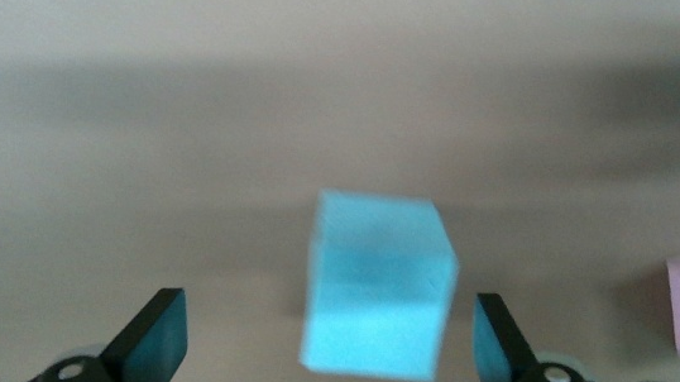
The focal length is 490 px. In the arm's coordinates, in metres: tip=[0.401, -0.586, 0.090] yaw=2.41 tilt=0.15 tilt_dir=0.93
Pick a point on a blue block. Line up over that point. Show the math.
Blue block: at (377, 285)
Going straight down, the gripper lands at: (335, 260)
Error right in the image: about 0.018 m
Error up in the image: about -0.012 m
Image right, in the arm's axes = (cos(yaw), sin(yaw)) = (cos(2.41), sin(2.41)) = (-0.744, 0.668)
Image up, in the arm's axes = (-sin(yaw), cos(yaw)) = (-0.668, -0.744)
Move = error right * image right + error up * image up = 0.018 * (-0.744, 0.668) + (-0.012) * (-0.668, -0.744) = (-0.005, 0.021) m
Target = tip + move = (0.401, -0.586) + (-0.005, 0.021) = (0.396, -0.565) m
Length of the move = sqrt((-0.005)^2 + 0.021^2) = 0.022 m
Lined up to begin with (within 0.02 m)? 0.022 >= 0.02, so no
